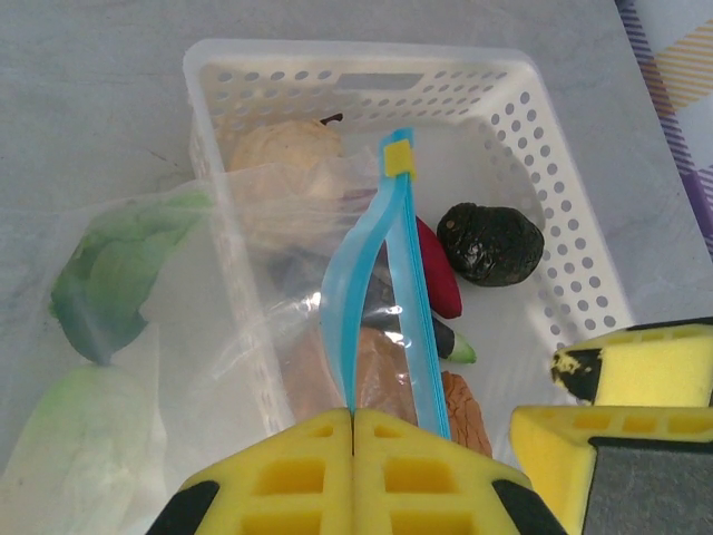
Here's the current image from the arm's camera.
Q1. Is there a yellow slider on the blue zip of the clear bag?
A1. Yes, the blue zip has a yellow slider.

Q2. What's the camera's distance to the spot at pixel (562, 231)?
A2. 13.4 inches

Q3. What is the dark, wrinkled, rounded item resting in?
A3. It is resting in the white plastic basket.

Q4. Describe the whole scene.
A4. A white plastic basket with holes in its sides sits on a grey surface, holding several items that look like produce. A clear bag with a blue zip lies across the basket and extends over its left side, near some pale and green leafy-looking items. Yellow and black gripper parts are visible at the bottom and lower right, and a patterned cloth is at the upper right.

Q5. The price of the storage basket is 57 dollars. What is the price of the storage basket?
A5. 57 dollars

Q6. how far the zip-top bag at (145, 334) from the basket at (357, 56)
A6. 7.7 inches

